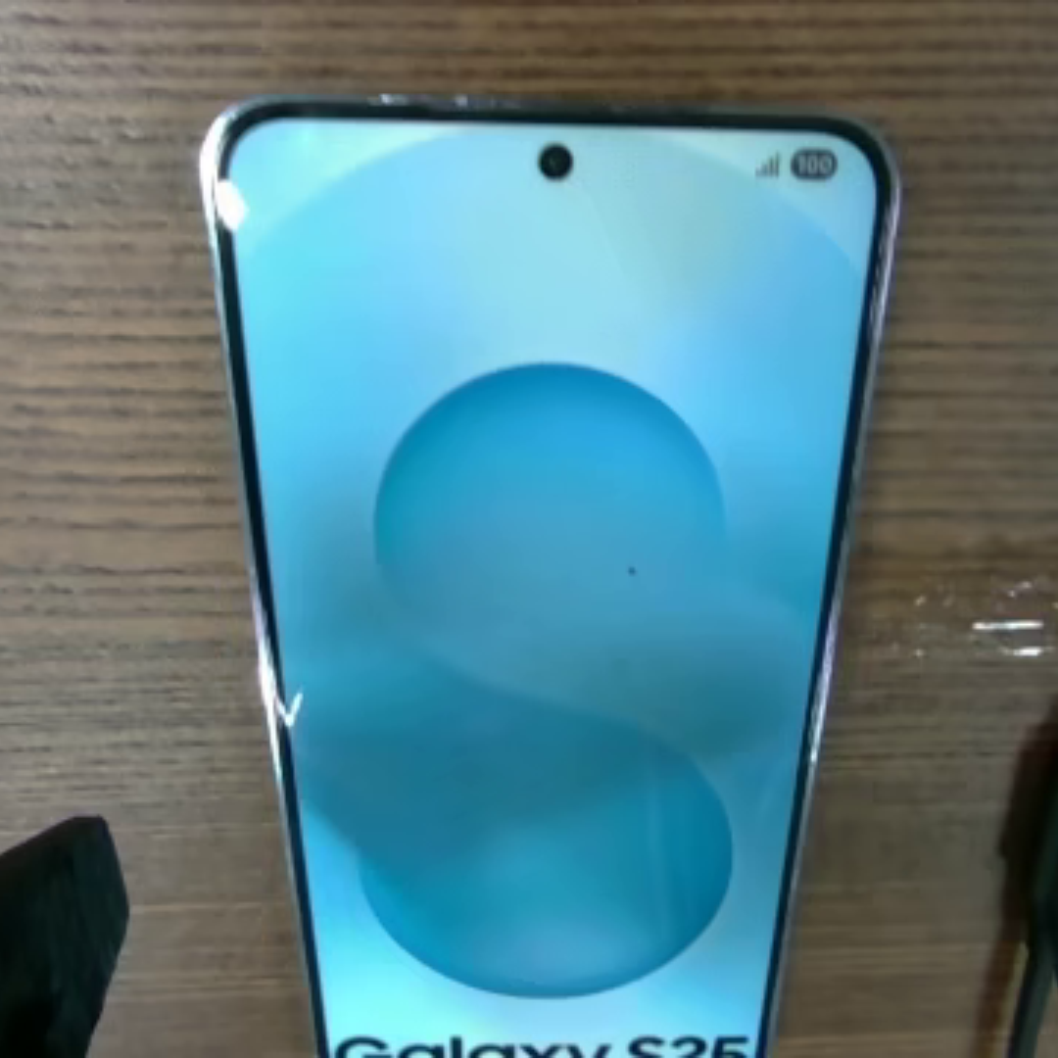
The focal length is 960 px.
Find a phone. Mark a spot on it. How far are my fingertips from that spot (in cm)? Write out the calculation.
Where the fingertips would meet: at (581, 869), depth: about 9.5 cm
Phone: at (553, 292), depth: about 10.4 cm
Forward = object depth - fingertip depth = 10.4 - 9.5 = 0.9 cm
Right of the fingertips: about -0.3 cm
Down from the fingertips: about -6.0 cm
Total distance = sqrt(forward^2 + right^2 + down^2) = sqrt(0.9^2 + (-0.3)^2 + (-6.0)^2) = 6.1 cm
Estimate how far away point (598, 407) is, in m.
0.11
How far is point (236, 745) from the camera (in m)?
0.13
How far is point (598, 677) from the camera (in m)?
0.12
